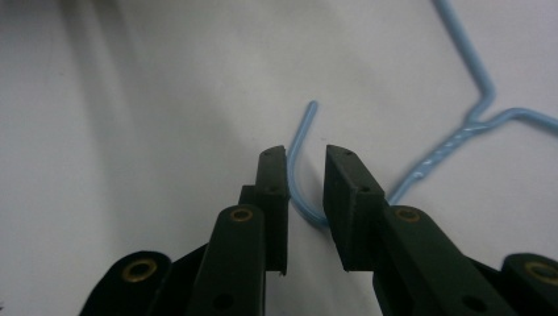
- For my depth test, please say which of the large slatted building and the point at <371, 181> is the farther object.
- Not visible
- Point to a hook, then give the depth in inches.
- <302, 134>, 5 inches
